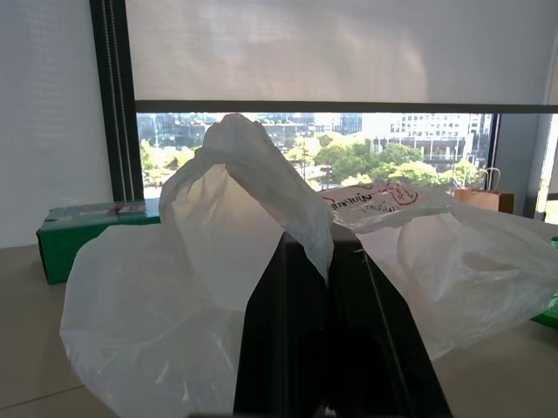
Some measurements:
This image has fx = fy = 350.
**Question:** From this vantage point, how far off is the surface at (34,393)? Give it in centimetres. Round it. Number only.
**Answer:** 24

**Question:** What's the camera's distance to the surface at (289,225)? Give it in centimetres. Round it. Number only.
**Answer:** 8

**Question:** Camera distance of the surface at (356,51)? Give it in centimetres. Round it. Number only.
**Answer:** 85

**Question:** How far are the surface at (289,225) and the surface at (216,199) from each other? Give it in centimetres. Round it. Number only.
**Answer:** 6

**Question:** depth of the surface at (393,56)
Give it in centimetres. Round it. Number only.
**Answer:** 88

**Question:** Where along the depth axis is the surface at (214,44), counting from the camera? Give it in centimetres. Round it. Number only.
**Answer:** 74

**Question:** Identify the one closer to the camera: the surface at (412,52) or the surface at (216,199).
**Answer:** surface at (216,199)

